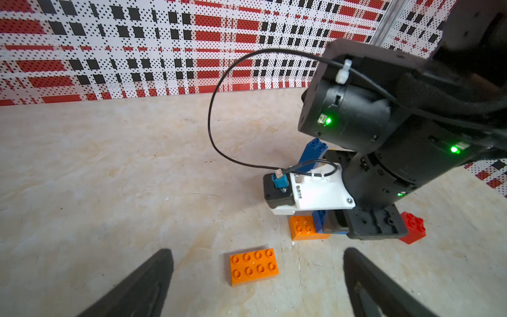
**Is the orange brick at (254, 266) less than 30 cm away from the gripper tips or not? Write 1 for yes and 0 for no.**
1

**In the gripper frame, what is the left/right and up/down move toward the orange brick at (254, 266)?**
left 0.2 cm / down 14.3 cm

